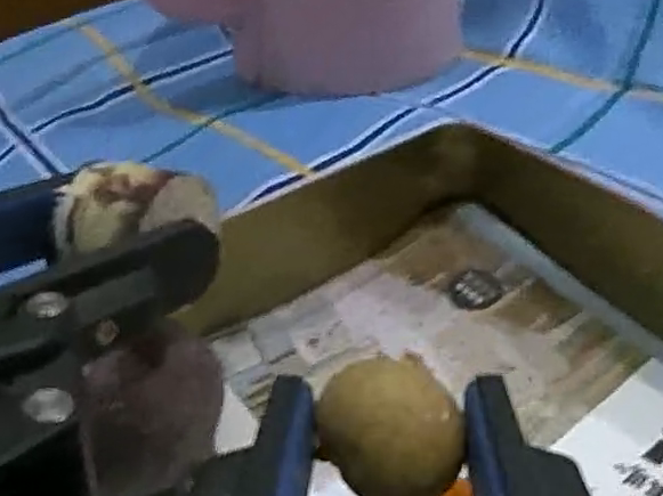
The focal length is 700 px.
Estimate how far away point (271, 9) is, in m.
0.361
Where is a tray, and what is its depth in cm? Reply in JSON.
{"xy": [581, 241], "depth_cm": 22.3}
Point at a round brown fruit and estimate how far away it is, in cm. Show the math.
Position in the image: (387, 438)
Edge pixels: (338, 371), (445, 490)
Span in the image = √((445 - 338)² + (490 - 371)²) = 160 px
Actual span ≈ 2.7 cm
Distance from the camera = focal length · actual span / span in the image = 700 · 2.7 / 160 = 11.8 cm
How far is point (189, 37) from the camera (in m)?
0.434
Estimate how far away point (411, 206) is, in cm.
25.4
